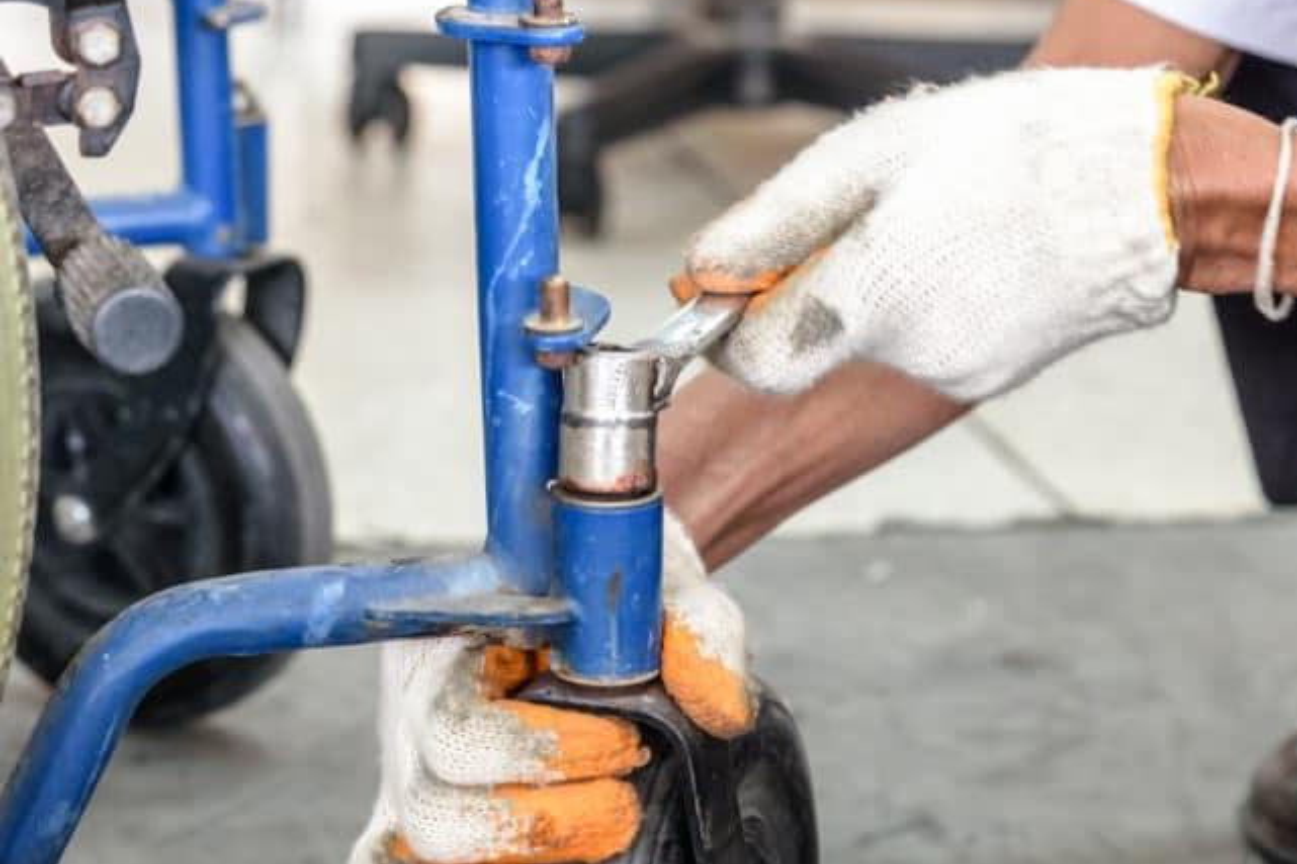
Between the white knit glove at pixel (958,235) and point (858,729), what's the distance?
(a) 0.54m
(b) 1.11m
a
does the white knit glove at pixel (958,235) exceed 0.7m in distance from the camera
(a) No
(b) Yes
b
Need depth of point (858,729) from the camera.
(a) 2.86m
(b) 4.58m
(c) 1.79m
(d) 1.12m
c
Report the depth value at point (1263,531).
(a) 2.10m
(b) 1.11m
a
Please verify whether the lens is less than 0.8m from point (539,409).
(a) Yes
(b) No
b
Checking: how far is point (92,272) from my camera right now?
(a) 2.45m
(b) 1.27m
b
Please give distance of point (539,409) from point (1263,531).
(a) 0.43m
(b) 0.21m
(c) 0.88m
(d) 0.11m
c
